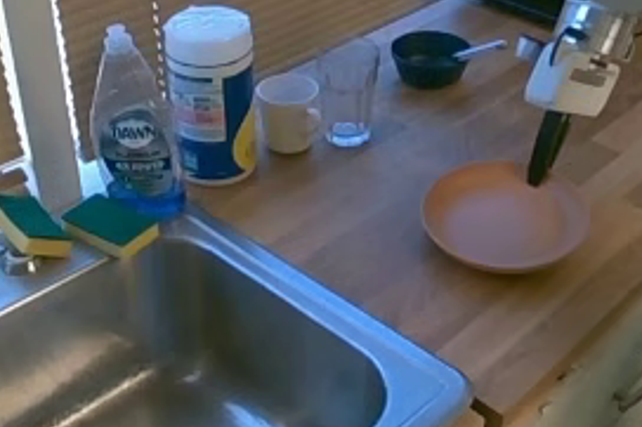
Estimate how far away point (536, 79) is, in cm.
106.7
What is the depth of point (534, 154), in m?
1.156
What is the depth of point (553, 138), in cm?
113.7
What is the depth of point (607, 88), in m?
1.200
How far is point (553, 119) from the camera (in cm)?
113.3
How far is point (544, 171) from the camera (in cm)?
115.1
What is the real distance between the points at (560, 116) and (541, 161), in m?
0.061
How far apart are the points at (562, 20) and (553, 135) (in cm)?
13.8
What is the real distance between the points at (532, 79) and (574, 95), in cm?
8.0
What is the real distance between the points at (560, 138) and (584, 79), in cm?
7.7
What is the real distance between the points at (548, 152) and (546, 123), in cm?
3.4
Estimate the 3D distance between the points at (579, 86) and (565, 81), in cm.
5.1
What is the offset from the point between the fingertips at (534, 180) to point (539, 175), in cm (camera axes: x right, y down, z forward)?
0.2, -0.7, -1.3
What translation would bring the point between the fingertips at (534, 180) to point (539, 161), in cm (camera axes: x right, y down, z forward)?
0.2, -2.4, -1.5
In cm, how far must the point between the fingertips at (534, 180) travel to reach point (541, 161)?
3.0
